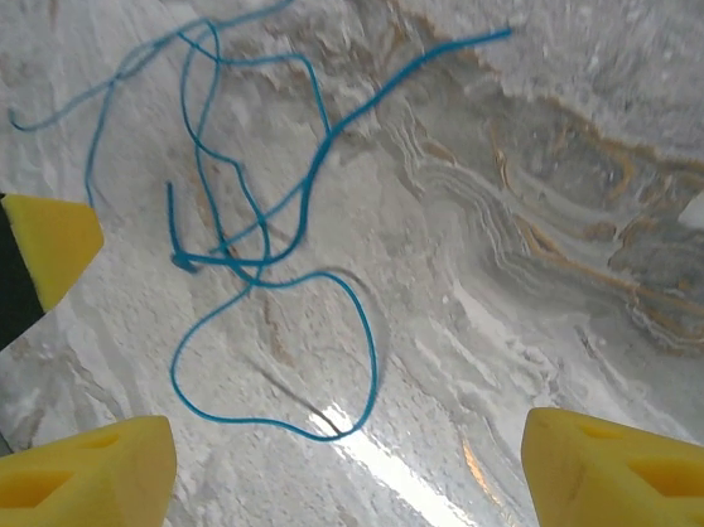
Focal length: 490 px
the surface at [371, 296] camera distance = 20 cm
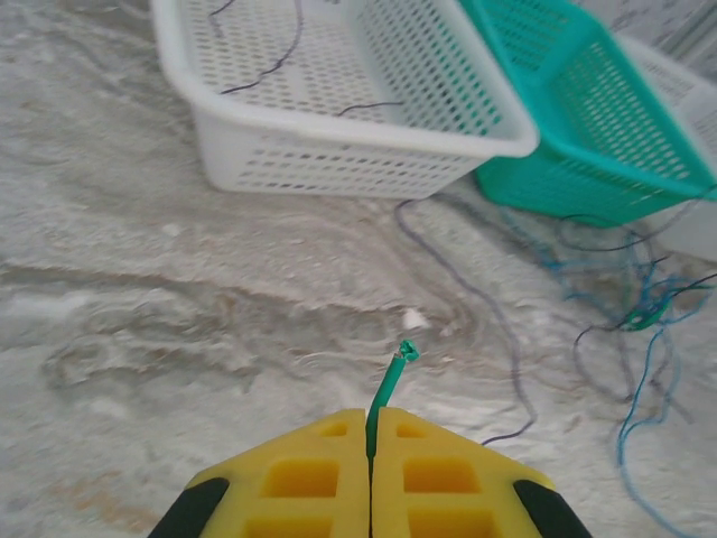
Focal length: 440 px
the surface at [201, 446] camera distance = 22 cm
